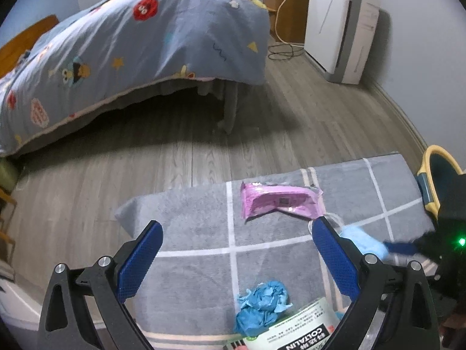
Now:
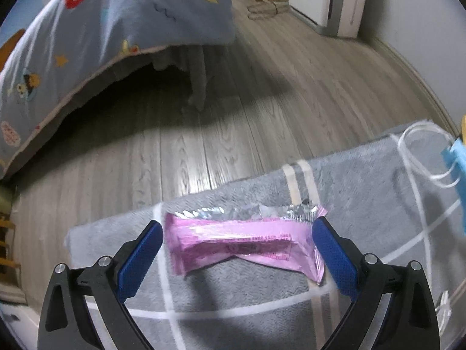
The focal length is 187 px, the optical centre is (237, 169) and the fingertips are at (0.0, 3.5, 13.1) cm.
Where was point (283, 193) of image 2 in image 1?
[300, 180]
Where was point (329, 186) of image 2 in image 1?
[324, 180]
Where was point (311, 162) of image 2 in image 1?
[315, 168]
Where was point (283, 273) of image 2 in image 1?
[301, 221]
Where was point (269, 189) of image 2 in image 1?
[292, 178]
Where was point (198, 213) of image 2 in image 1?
[258, 183]
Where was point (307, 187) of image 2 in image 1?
[313, 179]
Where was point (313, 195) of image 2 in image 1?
[315, 183]
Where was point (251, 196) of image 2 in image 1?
[284, 180]
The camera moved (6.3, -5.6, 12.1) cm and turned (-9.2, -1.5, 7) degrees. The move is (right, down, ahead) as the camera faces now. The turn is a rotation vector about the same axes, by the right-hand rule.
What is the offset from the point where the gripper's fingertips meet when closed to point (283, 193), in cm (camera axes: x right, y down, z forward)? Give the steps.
Same point in image 1: (300, 180)
Lens distortion: small
Without the rotation = (300, 180) rotated by (9.2, 1.5, -7) degrees = (305, 142)
Disparity in y = 142 - 193 = -51 px
Pixels from centre = 142 - 169 = -27 px
Depth = (focal length * move down - pixels from centre * move ahead) / disparity = (187 * (-5.6) - (-27) * 12.1) / (-51) = (-1047.2 - (-326.7)) / (-51) = -720.5 / (-51) = 14.1 cm
Right of the camera = (x - centre x) * depth / focal length = (283 - 237) * 14.1 / 187 = 3.5 cm
Down from the camera = (y - centre y) * depth / focal length = (193 - 169) * 14.1 / 187 = 1.8 cm
From the fingertips = (right, down, depth) - fingertips = (3.5, 1.8, 14.1) - (0.0, 3.5, 13.1) = (3.5, -1.7, 1.0) cm
Between the fingers? maybe
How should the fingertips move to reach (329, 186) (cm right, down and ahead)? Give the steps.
Same point in image 1: (324, 180)
Lens distortion: small
Without the rotation = (324, 180) rotated by (9.2, 1.5, -7) degrees = (330, 139)
Disparity in y = 139 - 186 = -47 px
Pixels from centre = 139 - 169 = -30 px
Depth = (focal length * move down - pixels from centre * move ahead) / disparity = (187 * (-5.6) - (-30) * 12.1) / (-47) = (-1047.2 - (-363)) / (-47) = -684.2 / (-47) = 14.6 cm
Right of the camera ~ 7.9 cm
Down from the camera ~ 1.4 cm
From the fingertips = (right, down, depth) - fingertips = (7.9, 1.4, 14.6) - (0.0, 3.5, 13.1) = (7.9, -2.1, 1.5) cm
Between the fingers? no
